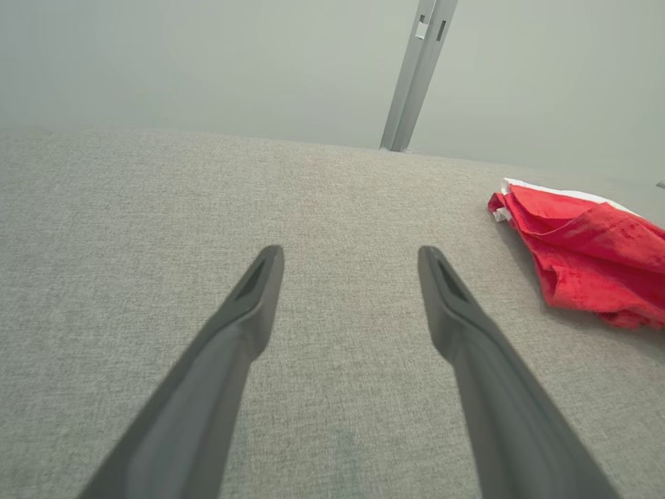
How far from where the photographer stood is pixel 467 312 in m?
0.078

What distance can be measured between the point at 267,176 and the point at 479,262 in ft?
0.641

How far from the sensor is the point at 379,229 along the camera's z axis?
0.884ft

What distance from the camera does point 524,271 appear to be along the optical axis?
0.856ft

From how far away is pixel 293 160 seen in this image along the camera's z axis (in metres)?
0.343

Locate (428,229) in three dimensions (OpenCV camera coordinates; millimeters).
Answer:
(82, -18, 281)

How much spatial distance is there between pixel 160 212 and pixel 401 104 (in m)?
0.584

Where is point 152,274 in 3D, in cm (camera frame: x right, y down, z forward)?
(-10.7, 1.4, 20.1)

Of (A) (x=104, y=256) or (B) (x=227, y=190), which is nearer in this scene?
(A) (x=104, y=256)

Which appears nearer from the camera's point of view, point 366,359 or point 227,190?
point 366,359

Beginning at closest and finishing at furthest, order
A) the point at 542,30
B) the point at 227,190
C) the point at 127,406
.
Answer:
the point at 127,406 < the point at 227,190 < the point at 542,30

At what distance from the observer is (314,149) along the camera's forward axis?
38.0 cm

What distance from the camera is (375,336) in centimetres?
19.6

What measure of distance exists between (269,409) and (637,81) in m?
1.088

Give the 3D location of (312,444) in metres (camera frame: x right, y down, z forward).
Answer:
(-0.008, 0.087, 0.151)

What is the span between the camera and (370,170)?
35.7 cm

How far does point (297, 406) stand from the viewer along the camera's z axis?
16.1 cm

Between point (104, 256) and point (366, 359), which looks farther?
point (104, 256)

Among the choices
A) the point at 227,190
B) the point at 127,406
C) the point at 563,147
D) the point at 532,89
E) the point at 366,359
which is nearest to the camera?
the point at 127,406

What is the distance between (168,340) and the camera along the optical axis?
0.567ft

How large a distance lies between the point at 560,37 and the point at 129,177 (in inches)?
32.80

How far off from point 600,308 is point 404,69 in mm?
573

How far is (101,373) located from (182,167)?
193 millimetres
